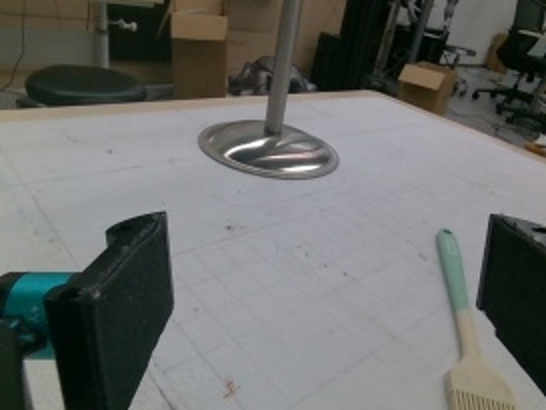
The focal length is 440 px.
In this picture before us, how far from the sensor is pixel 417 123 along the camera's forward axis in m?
0.656

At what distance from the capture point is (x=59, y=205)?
31.0cm

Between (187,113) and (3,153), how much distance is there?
213mm

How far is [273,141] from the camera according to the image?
44.9cm

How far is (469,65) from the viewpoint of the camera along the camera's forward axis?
13.914 feet

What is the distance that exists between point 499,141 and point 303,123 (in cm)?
31.2

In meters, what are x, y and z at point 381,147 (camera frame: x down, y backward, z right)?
(-0.071, -0.530, 0.132)

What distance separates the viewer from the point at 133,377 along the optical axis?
0.252 feet

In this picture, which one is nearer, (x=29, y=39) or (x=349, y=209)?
(x=349, y=209)

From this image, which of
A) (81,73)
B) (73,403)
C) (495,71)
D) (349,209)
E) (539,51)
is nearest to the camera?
(73,403)

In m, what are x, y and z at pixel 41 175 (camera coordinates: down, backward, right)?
(-0.023, -0.343, -0.181)

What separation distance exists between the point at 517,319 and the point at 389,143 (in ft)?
1.595

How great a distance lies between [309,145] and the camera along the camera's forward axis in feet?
1.535

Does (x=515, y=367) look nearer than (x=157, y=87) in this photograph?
Yes

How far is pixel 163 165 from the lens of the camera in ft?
1.283

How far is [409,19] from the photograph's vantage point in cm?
360.6

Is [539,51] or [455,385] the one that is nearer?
[455,385]

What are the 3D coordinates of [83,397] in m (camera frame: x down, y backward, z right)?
(0.030, -0.067, -0.029)

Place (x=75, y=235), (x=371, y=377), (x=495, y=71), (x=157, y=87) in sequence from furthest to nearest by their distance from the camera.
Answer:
1. (x=495, y=71)
2. (x=157, y=87)
3. (x=75, y=235)
4. (x=371, y=377)

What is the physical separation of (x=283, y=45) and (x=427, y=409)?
13.08 inches

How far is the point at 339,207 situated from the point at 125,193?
0.175m

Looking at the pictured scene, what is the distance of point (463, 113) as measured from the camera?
333.5 centimetres

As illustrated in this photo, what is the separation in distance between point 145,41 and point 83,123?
2.198 meters
